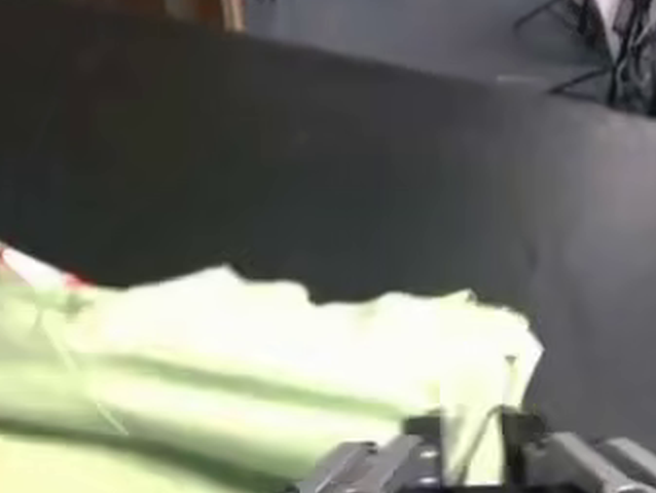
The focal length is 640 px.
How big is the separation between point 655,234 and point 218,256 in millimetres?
274

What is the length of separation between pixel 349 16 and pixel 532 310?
10.345 ft

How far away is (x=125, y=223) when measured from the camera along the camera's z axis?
40.1 cm

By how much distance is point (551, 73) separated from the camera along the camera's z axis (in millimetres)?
2727

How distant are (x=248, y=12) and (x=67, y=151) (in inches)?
116.86

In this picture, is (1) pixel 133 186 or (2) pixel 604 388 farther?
(1) pixel 133 186

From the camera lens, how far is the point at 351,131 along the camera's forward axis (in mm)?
495

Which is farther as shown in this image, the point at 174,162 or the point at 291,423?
the point at 174,162

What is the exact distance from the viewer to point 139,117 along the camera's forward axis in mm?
507

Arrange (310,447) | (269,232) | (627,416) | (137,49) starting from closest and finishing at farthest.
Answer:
(310,447), (627,416), (269,232), (137,49)

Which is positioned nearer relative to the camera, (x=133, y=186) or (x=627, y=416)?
(x=627, y=416)

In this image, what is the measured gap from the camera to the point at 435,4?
3.47 metres

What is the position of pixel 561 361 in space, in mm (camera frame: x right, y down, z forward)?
(117, 58, 306)

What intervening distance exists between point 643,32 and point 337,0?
1.88 m

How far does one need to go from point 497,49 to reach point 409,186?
277.4 cm

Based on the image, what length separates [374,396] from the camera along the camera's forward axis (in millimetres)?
248

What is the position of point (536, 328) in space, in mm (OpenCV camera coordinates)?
(110, 43, 326)

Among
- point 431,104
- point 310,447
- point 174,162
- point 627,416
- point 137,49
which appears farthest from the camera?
point 137,49

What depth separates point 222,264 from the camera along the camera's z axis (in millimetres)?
370

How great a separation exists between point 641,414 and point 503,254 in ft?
0.42

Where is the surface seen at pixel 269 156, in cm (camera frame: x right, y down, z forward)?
(-3.8, -6.2, 46.4)

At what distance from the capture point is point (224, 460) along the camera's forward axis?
26.6 cm

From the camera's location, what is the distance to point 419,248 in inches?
14.99
